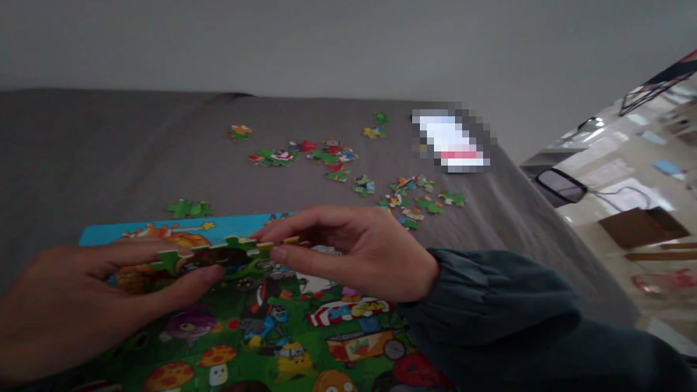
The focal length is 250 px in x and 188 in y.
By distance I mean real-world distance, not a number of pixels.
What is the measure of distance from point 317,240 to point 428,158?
10.05 inches

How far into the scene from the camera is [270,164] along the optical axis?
30.7 centimetres

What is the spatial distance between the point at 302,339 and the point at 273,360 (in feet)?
0.091

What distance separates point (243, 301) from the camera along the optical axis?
0.640 ft

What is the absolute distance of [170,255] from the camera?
13.8 cm

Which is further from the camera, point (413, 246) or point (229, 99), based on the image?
point (229, 99)

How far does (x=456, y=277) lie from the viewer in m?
0.153

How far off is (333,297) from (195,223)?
164 mm

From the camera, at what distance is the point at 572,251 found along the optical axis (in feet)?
1.064

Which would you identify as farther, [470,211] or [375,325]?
[470,211]

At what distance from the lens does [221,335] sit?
0.174 meters

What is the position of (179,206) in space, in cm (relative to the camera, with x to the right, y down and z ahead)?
(-17.2, 1.5, 24.6)

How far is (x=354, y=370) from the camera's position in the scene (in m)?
0.178

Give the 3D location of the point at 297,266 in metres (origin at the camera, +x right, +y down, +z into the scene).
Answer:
(-0.032, 0.059, 0.149)

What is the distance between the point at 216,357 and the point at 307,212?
0.159 m

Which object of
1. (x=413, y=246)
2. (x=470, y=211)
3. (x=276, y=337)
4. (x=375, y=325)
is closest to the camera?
(x=413, y=246)

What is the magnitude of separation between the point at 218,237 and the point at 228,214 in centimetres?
3.9

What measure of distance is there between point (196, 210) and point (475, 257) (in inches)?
10.37

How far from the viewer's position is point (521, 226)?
0.337 meters

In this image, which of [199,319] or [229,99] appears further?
[229,99]

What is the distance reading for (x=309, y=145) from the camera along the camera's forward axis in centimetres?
34.7

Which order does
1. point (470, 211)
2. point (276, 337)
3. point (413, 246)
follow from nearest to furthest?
point (413, 246), point (276, 337), point (470, 211)

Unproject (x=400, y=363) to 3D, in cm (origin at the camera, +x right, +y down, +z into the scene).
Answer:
(4.3, 18.3, 18.9)
